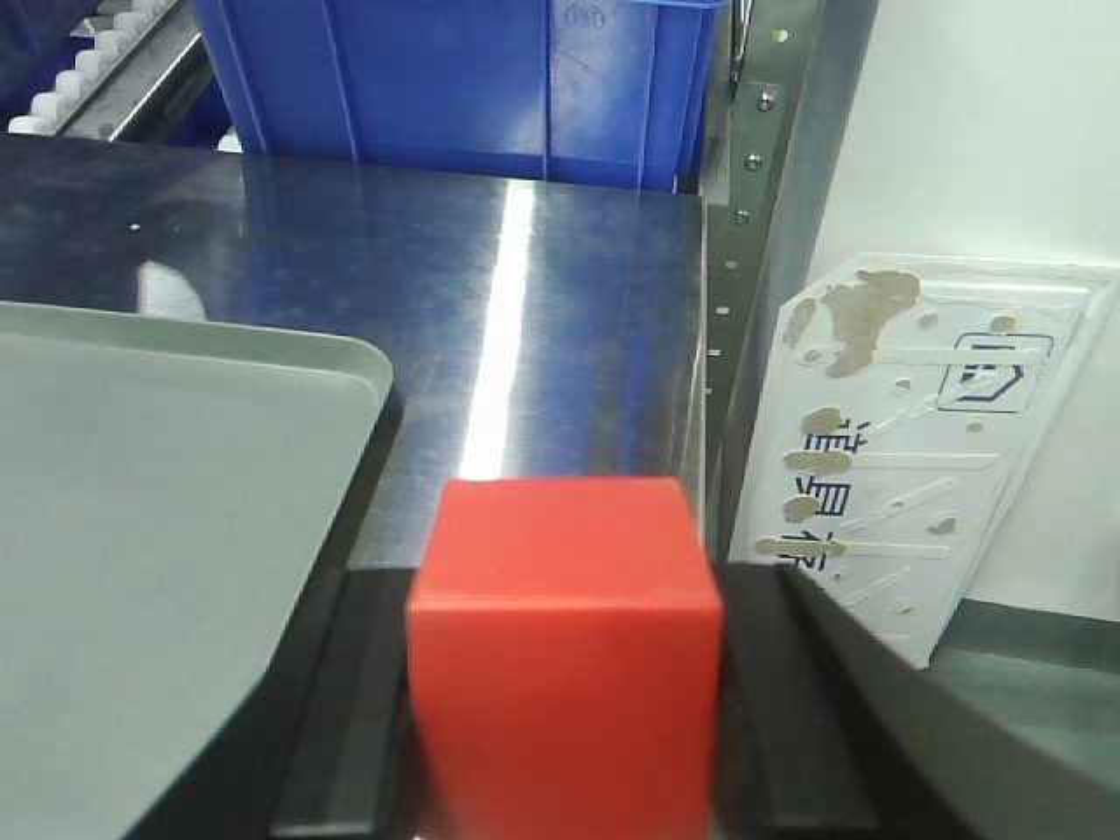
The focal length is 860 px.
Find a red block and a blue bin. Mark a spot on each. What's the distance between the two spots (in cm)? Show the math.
Red block: at (566, 611), depth: about 8.5 cm
Blue bin: at (581, 91), depth: about 54.9 cm
Gap across the image: about 21.1 cm
Depth gap = 54.9 - 8.5 = 46.4 cm
Distance = sqrt(gap across the image^2 + depth gap^2) = sqrt(21.1^2 + 46.4^2) = 51.0 cm
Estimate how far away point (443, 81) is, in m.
0.56
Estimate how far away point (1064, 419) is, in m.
0.91
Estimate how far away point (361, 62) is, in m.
0.55
